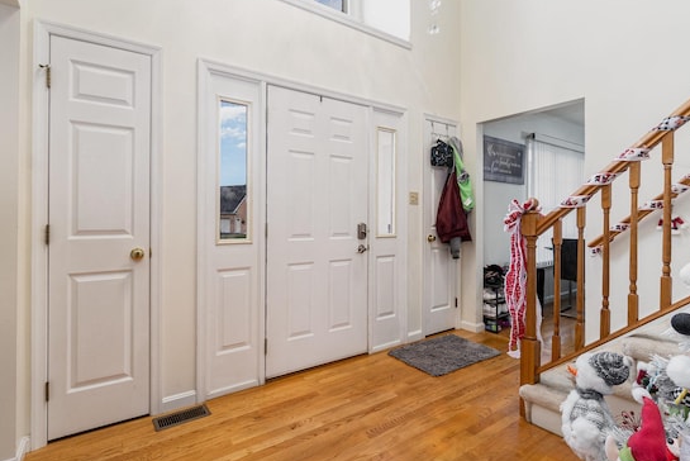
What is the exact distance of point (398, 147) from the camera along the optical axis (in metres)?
3.22

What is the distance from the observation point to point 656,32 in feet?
8.14

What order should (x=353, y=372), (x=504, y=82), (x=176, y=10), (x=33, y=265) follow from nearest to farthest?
(x=33, y=265) < (x=176, y=10) < (x=353, y=372) < (x=504, y=82)

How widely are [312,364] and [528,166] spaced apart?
3662 mm

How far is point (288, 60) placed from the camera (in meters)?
2.56

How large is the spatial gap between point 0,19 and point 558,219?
9.50 ft

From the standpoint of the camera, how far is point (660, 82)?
2467 mm

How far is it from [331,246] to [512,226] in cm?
129

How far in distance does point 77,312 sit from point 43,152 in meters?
0.84

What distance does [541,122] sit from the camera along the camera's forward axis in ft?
15.4

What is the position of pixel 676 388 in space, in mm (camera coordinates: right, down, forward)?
(1048, 497, 1185)

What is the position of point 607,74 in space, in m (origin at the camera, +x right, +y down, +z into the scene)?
(1.94, -1.17, 2.70)

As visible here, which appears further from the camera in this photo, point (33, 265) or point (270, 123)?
point (270, 123)

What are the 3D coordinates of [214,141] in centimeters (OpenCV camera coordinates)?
(-84, -57, 227)

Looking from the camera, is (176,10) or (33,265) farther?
(176,10)

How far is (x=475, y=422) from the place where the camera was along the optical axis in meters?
2.06

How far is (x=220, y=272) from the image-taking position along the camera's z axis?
2.32 m

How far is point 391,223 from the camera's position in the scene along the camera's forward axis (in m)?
3.22

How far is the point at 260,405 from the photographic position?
2226 mm

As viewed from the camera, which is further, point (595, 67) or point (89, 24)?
point (595, 67)

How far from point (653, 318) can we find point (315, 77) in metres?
2.48

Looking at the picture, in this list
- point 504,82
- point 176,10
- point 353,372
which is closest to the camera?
point 176,10

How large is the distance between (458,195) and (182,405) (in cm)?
286
